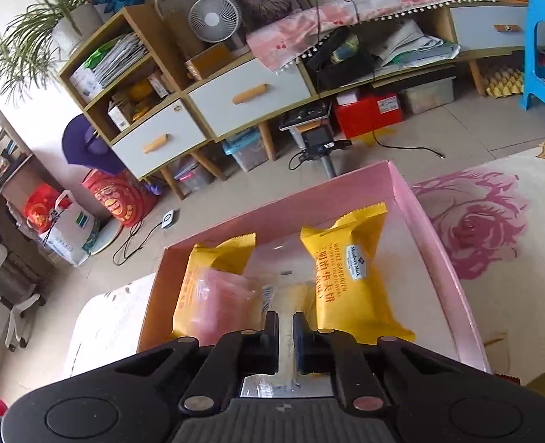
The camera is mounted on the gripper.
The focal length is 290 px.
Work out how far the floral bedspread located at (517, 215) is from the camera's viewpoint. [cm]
18 cm.
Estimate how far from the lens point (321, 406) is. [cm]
5 cm.
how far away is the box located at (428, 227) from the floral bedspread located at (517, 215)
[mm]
110 mm.
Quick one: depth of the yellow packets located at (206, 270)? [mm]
237 mm.
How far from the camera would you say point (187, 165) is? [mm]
1161 mm.
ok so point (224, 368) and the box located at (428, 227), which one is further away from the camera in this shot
The box located at (428, 227).
